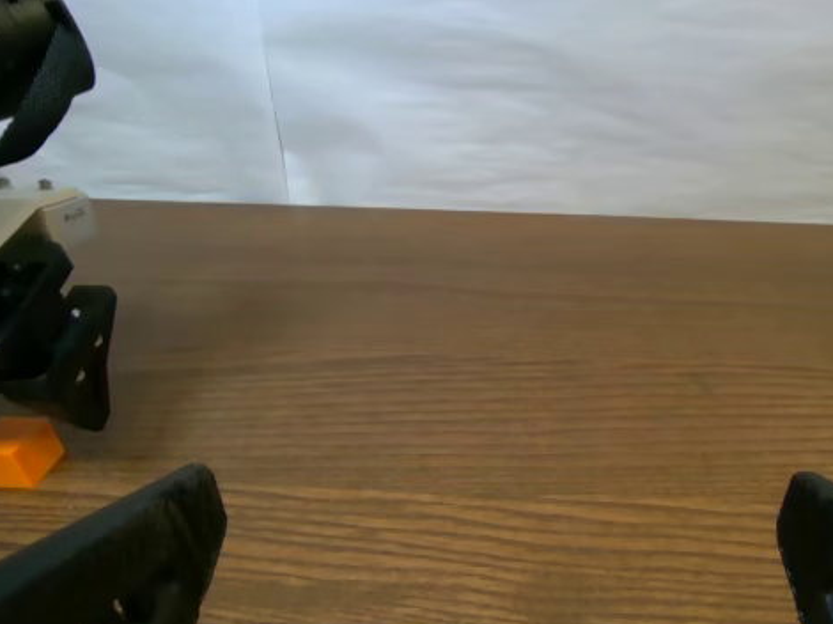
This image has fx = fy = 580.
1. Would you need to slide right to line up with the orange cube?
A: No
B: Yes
A
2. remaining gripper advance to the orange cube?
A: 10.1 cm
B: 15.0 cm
B
